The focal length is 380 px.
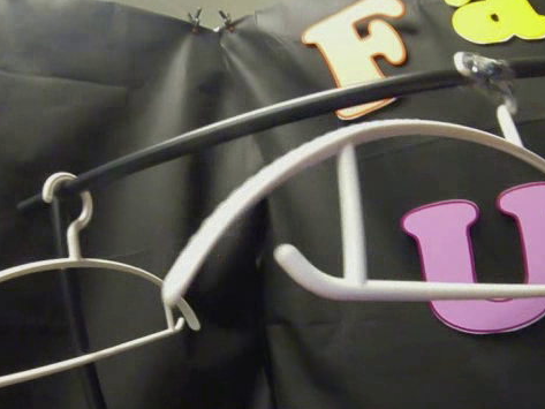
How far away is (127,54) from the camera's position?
2.360 feet

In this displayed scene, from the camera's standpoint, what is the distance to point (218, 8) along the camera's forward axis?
1.140 meters

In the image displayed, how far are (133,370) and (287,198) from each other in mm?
534

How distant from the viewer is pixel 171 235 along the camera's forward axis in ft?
2.105

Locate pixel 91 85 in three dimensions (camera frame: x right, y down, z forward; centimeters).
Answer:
(-33.6, -27.1, 61.5)

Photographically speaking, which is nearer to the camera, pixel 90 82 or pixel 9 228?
pixel 9 228

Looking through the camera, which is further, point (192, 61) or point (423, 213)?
point (192, 61)

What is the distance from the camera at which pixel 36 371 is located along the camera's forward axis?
20.2cm

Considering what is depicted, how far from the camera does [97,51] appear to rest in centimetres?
65.5

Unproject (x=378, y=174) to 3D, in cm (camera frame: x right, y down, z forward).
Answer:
(21.7, -7.3, 73.2)

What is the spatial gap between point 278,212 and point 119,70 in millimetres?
508

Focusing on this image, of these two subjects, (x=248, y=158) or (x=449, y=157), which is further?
(x=248, y=158)

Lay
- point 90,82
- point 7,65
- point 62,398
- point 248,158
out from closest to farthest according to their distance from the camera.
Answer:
point 62,398, point 7,65, point 90,82, point 248,158

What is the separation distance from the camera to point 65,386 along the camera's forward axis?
0.417 meters

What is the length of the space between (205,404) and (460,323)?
501mm

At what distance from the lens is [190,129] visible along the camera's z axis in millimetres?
790

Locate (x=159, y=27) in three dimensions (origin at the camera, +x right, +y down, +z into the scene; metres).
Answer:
(-0.281, -0.550, 0.849)

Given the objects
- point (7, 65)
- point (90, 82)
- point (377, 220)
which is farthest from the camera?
point (377, 220)

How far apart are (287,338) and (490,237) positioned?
0.493 meters

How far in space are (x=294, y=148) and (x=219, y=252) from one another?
31.9 centimetres

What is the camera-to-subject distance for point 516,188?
0.559 m

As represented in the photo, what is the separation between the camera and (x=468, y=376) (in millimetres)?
540

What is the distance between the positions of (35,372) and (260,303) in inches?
24.69
